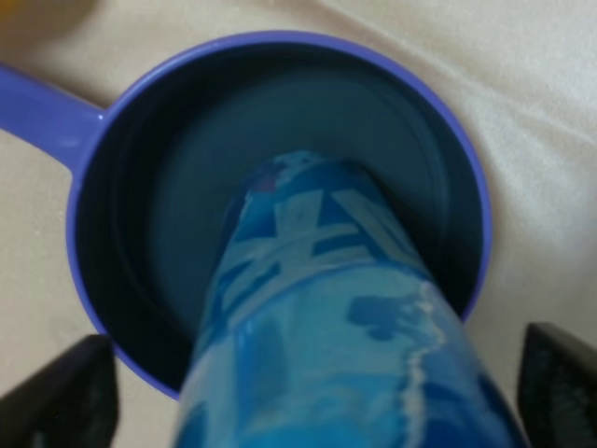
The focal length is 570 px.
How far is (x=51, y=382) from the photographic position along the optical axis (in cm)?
9.1

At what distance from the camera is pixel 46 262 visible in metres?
0.235

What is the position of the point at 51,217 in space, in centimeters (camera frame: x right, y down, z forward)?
(-9.9, -0.3, 22.9)

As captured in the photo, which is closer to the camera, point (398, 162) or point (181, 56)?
point (181, 56)

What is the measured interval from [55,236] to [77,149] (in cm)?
6.2

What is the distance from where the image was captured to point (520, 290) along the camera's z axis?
25.1 cm

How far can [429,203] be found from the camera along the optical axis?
23.3cm

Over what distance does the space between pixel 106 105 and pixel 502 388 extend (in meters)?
0.213

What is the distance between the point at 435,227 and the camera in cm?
23.4

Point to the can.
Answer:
(326, 308)

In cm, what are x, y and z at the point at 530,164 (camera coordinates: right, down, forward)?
(9.3, -2.4, 23.2)

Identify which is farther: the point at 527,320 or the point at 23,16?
the point at 527,320

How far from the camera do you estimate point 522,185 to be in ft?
0.770

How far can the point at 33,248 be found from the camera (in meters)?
0.233

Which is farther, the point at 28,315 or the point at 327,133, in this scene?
the point at 28,315

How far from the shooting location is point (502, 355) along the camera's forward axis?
0.261 metres

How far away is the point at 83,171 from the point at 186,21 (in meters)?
0.067

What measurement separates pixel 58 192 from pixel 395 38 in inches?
5.63
